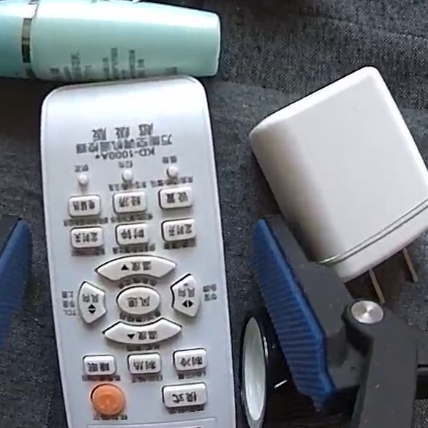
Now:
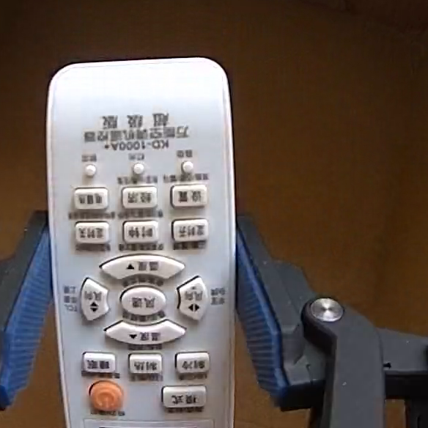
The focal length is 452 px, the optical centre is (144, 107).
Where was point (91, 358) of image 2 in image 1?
moved
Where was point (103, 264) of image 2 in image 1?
moved
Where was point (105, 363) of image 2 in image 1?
moved
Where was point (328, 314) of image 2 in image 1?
on the gripper
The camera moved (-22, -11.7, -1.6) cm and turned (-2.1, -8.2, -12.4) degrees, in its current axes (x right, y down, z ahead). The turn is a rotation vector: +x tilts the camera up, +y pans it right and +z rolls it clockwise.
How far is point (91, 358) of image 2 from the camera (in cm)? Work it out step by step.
Match in image 1: it moved, so can't triangulate
Estimated depth ≈ 10.3 cm
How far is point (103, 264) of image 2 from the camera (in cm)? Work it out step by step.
Match in image 1: it moved, so can't triangulate
Estimated depth ≈ 10.6 cm
